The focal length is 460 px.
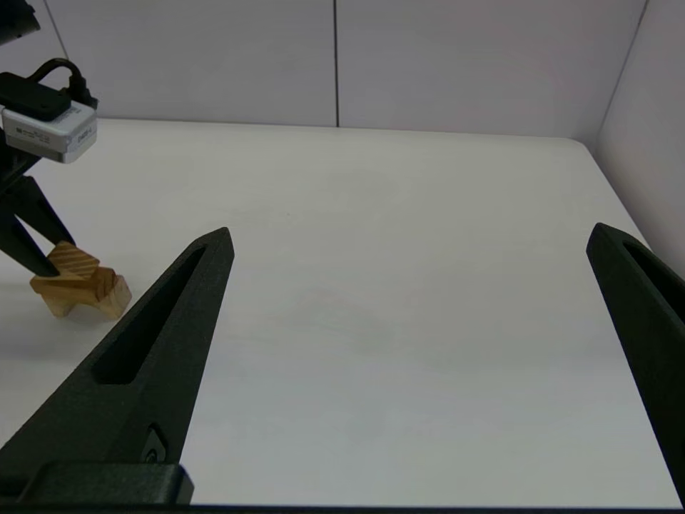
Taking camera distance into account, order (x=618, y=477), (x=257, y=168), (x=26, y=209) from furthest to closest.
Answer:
(x=257, y=168), (x=26, y=209), (x=618, y=477)

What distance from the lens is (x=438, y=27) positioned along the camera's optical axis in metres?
0.600

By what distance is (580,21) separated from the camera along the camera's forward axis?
579 mm

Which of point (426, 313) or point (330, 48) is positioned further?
point (330, 48)

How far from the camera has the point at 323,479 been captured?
29.3cm

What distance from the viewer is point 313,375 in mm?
356

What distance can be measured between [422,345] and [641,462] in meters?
0.168

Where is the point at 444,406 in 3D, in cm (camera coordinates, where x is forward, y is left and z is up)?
(33.1, -7.4, -10.9)

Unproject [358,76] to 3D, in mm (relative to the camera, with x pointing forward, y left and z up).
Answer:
(653, -24, 255)

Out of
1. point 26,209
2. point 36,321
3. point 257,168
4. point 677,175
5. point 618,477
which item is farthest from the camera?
point 257,168

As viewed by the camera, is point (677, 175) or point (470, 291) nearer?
point (470, 291)

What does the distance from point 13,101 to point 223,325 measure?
21.3 centimetres

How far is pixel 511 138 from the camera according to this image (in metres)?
0.678

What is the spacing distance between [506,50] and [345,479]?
571 mm

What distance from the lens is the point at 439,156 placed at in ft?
2.071

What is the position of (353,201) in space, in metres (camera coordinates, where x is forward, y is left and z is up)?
(0.546, -0.014, 0.065)

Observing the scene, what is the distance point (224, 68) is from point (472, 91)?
35.5cm

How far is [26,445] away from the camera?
6.6cm

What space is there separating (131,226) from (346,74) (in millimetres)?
353

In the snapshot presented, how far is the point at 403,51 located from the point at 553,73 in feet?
0.690

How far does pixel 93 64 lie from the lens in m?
0.679

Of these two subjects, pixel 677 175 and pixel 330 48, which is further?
pixel 330 48

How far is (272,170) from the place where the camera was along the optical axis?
60.7 cm
